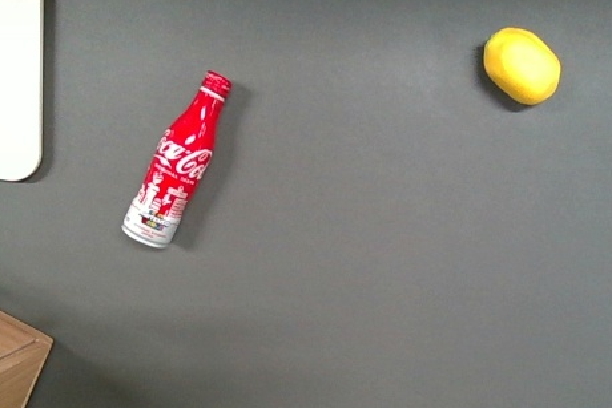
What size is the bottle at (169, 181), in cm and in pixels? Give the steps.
Real size ≈ 18.8 cm
Endpoints: (141, 241), (220, 76)
Size in pixels = √((220 − 141)² + (241 − 76)²) = 183 px
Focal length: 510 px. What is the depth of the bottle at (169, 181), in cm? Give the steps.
Depth = focal length × real size ÷ size in pixels = 510 × 18.8 ÷ 183 = 52.4 cm
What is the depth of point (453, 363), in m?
0.587
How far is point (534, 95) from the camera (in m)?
0.502
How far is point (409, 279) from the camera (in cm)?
57.1
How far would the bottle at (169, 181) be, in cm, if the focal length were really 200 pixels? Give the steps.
Depth = focal length × real size ÷ size in pixels = 200 × 18.8 ÷ 183 = 20.5 cm
